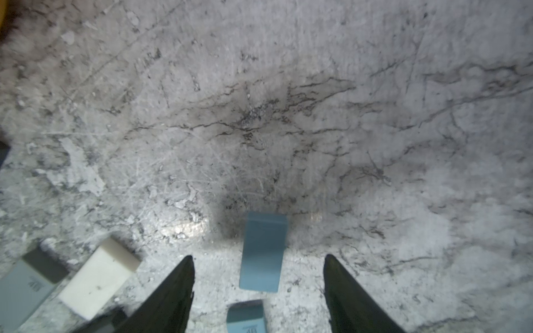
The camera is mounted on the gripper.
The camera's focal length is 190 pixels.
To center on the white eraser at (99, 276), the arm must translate left.
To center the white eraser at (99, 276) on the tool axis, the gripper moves 9.8 cm to the left and 2.0 cm down.
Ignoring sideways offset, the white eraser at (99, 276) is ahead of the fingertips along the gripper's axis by 0.9 cm.
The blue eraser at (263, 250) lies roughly 1.6 cm from the fingertips.
